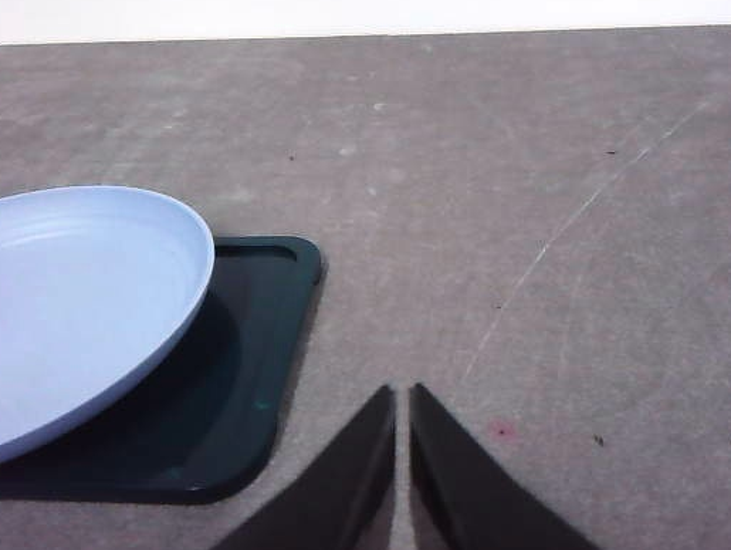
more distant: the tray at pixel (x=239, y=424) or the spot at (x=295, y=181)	spot at (x=295, y=181)
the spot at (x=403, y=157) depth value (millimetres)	448
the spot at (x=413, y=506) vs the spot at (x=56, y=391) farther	spot at (x=56, y=391)
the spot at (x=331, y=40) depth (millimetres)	667
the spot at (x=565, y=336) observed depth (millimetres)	293
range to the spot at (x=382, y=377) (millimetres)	282
